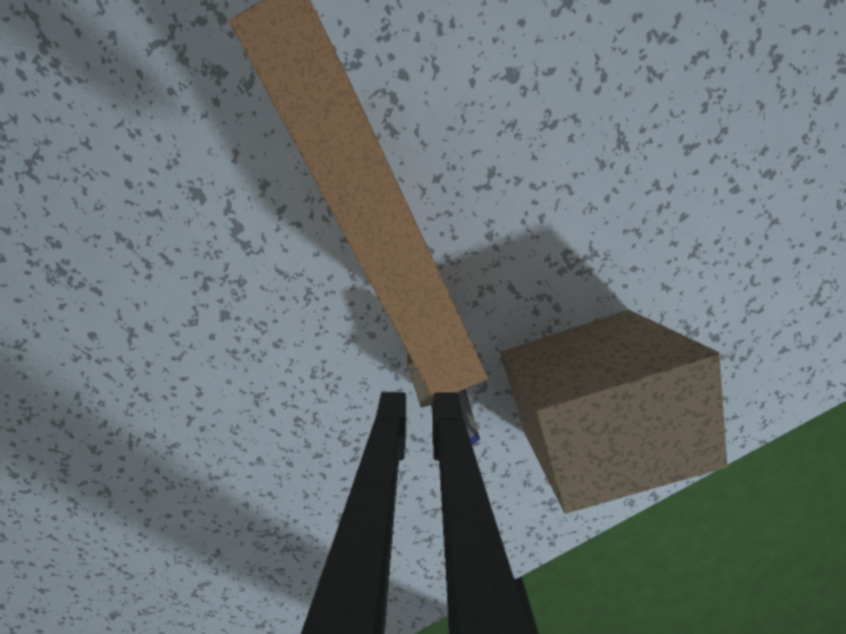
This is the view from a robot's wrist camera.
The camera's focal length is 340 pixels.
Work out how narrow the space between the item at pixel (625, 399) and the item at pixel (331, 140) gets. Roughly 5.3 cm.
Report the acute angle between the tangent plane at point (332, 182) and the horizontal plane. Roughly 0°.
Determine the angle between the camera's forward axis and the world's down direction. Roughly 18°.
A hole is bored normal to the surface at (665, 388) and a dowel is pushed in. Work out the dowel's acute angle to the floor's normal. Roughly 0°.
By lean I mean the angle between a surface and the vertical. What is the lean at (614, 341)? Roughly 0°.
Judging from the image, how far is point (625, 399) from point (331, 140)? Roughly 21.3 cm.
